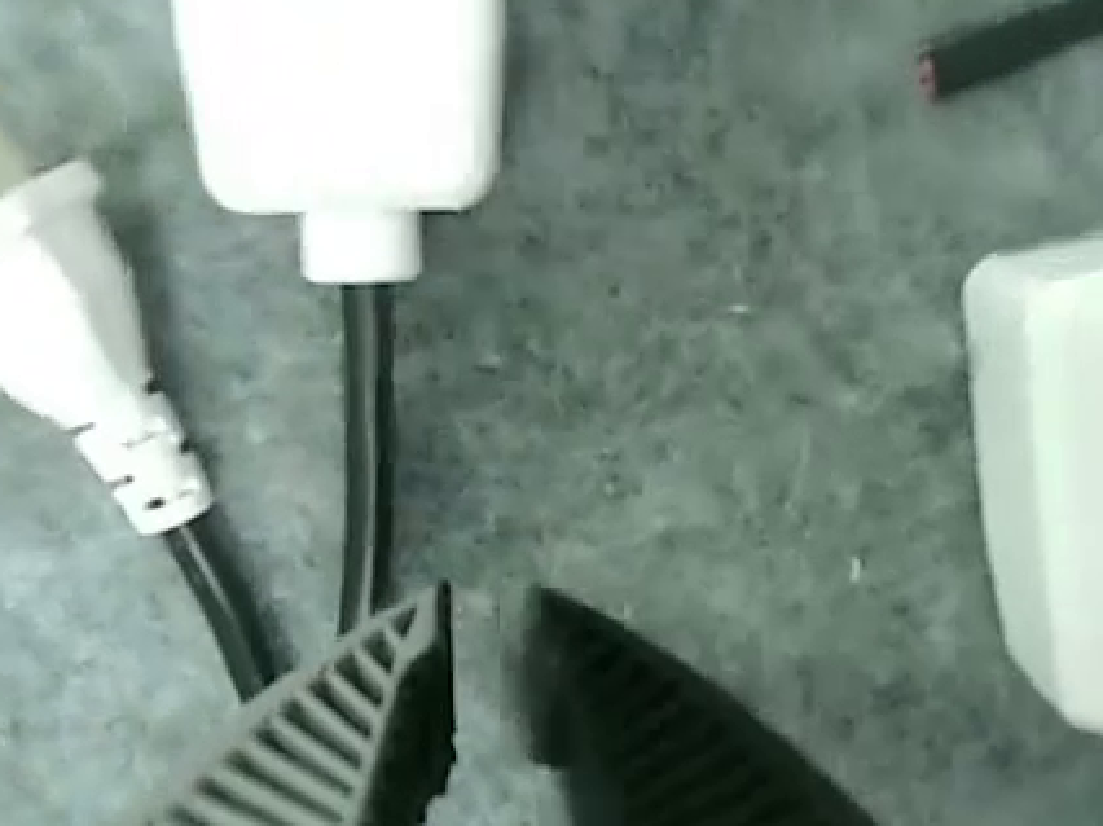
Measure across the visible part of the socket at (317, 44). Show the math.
Actual size ≈ 2.8 cm
Opposite edges: (177, 44), (503, 44)
Apparent size = 503 − 177 = 326 px
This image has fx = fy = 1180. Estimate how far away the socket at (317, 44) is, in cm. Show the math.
Depth = focal length × actual size / apparent size = 1180 × 2.8 / 326 = 10.1 cm
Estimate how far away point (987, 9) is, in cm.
11.8
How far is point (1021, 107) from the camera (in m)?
0.119
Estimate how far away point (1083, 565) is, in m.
0.108
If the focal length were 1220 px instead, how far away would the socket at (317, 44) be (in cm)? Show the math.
Depth = focal length × actual size / apparent size = 1220 × 2.8 / 326 = 10.5 cm
